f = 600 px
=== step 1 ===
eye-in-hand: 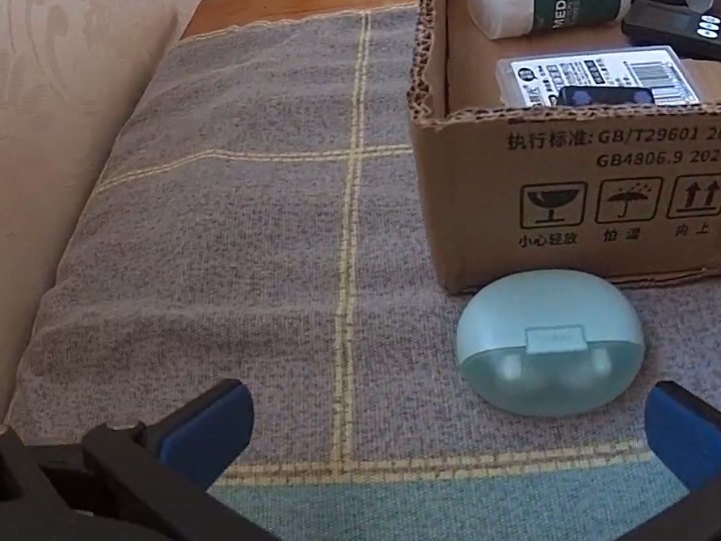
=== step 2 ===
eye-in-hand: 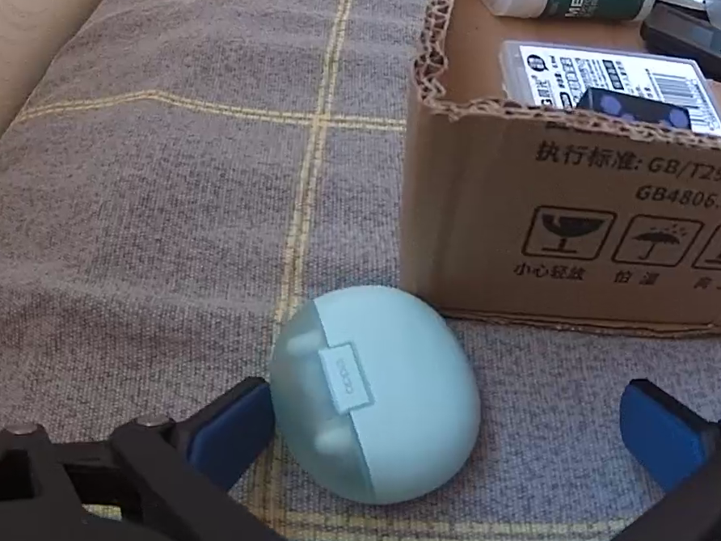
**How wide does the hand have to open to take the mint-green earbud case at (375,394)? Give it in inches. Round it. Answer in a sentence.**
The mint-green earbud case at (375,394) has a width of 2 inches.

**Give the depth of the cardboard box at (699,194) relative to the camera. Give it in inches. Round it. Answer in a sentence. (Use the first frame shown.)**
The distance between the lens and the cardboard box at (699,194) is 7 inches.

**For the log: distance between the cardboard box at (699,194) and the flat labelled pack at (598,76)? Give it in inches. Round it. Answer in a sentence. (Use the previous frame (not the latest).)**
The straight-line distance between the cardboard box at (699,194) and the flat labelled pack at (598,76) is 4 inches.

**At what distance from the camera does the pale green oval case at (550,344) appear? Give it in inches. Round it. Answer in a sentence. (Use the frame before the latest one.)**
Relative to the camera, the pale green oval case at (550,344) sits at a depth of 7 inches.

